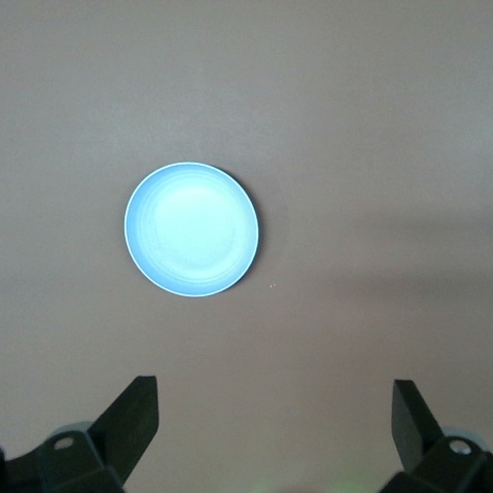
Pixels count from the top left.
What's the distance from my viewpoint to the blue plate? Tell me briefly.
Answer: That's 23.7 in.
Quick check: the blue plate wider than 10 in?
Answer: No
